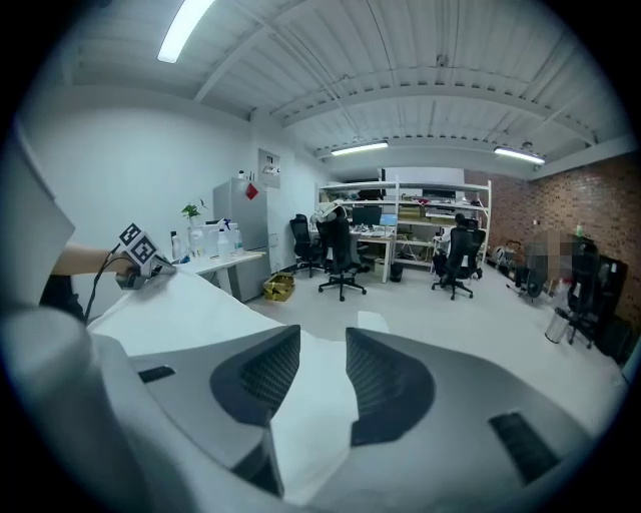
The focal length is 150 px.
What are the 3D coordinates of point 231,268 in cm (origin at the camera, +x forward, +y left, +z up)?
(157.8, 106.6, -14.4)

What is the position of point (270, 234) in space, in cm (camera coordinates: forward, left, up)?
(234.8, 85.9, 33.7)

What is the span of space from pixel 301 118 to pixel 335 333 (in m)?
3.047

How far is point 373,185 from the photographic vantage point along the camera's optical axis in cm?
304.3

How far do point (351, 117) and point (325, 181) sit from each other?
6.530 feet

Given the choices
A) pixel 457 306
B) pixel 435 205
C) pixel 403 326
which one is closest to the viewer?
pixel 403 326

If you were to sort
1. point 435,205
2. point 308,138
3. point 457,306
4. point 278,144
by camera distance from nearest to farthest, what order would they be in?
point 457,306 → point 278,144 → point 435,205 → point 308,138

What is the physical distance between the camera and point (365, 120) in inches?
81.57

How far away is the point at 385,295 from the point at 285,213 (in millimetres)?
2102

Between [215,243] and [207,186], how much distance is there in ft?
3.733

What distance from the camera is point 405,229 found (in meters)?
3.123

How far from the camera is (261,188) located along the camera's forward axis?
5.524ft

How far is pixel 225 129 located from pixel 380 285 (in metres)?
3.253

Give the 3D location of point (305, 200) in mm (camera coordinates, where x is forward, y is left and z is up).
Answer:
(3282, 403, 1249)

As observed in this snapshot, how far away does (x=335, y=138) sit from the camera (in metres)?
2.804

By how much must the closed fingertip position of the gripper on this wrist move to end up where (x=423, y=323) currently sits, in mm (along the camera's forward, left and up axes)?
(1241, -1068, -668)

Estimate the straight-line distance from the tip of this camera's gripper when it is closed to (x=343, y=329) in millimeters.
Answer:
1436

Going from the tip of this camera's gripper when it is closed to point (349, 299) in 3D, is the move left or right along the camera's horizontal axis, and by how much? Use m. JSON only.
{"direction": "right", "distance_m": 0.339}

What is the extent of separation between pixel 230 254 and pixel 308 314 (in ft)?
3.377

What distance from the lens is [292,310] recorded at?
1.669m

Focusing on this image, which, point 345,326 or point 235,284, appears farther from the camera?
point 235,284

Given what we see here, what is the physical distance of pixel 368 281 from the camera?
241.9cm

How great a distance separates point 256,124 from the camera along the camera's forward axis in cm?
171.4

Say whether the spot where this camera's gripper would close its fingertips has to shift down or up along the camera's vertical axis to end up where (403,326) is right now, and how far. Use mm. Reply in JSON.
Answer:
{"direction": "down", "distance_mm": 667}

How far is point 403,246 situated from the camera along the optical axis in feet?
9.822

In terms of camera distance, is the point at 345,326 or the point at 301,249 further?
the point at 301,249

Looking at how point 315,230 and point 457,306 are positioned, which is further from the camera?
point 315,230
